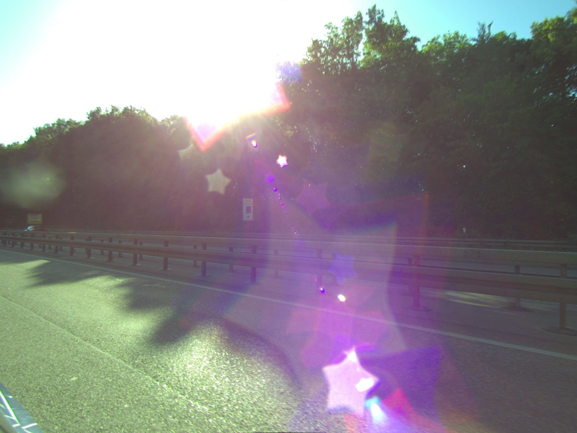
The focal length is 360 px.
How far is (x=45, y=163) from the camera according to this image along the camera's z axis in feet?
199

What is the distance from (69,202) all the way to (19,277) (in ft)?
198

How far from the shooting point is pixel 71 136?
5892 cm

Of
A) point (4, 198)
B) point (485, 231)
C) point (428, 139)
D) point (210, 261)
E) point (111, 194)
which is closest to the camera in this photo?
point (210, 261)

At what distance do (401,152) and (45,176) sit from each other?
212ft

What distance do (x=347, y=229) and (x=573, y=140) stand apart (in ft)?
45.5

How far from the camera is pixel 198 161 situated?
3649cm

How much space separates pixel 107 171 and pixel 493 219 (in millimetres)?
42533

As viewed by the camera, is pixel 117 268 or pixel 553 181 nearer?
pixel 117 268

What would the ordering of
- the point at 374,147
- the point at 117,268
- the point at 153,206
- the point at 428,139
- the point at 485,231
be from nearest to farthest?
the point at 117,268, the point at 485,231, the point at 428,139, the point at 374,147, the point at 153,206

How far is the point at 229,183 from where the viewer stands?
109 feet

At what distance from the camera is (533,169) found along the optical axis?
1903cm

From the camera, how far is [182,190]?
132 feet

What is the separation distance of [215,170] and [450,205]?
21.7 metres

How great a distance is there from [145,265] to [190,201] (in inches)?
1049

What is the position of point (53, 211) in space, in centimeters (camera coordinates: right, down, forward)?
(-4561, -89, 6930)

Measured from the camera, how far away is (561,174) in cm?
1848

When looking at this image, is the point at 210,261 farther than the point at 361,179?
No

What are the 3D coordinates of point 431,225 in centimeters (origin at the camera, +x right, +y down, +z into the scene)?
(875, 55, 2216)

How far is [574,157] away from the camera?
18817 millimetres

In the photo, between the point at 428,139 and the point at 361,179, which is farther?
the point at 361,179

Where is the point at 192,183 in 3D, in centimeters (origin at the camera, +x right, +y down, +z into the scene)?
(-1028, -339, 3841)

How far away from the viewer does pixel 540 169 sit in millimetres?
17711
